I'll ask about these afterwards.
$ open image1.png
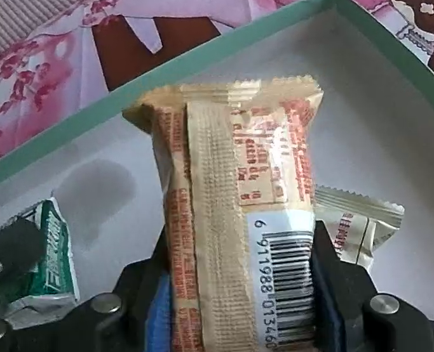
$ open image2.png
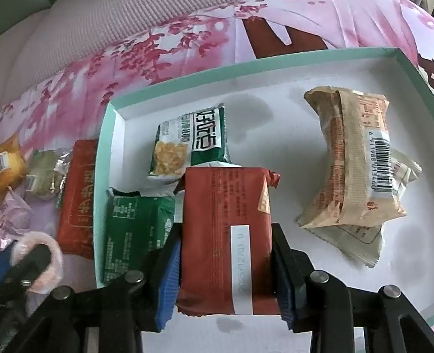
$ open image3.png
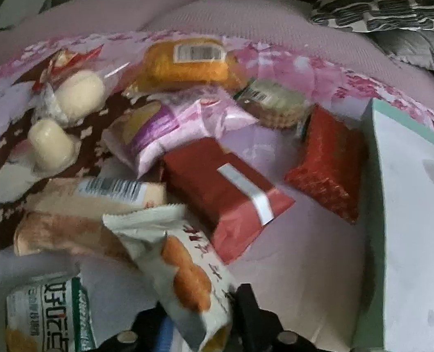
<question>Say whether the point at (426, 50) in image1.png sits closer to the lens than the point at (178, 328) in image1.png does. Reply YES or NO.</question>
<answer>NO</answer>
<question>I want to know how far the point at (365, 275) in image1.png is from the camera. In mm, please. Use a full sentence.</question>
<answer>The point at (365, 275) in image1.png appears at a camera distance of 90 mm.</answer>
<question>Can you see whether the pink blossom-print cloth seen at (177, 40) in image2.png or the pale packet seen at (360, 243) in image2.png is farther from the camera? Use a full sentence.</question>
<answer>Between the pink blossom-print cloth seen at (177, 40) in image2.png and the pale packet seen at (360, 243) in image2.png, the greater distance from the camera belongs to the pink blossom-print cloth.</answer>
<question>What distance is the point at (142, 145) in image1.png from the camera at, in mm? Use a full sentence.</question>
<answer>The range from the camera to the point at (142, 145) in image1.png is 213 mm.</answer>
